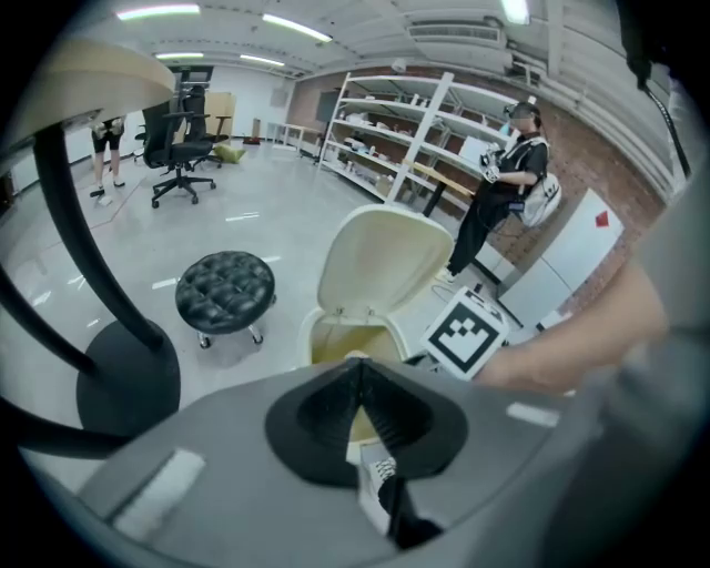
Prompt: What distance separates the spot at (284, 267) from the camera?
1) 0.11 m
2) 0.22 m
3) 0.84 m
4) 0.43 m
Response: 3

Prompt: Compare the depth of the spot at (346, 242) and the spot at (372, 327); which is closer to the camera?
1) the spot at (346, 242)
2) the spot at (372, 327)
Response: 1

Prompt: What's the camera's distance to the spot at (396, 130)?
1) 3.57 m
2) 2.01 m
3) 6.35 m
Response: 2

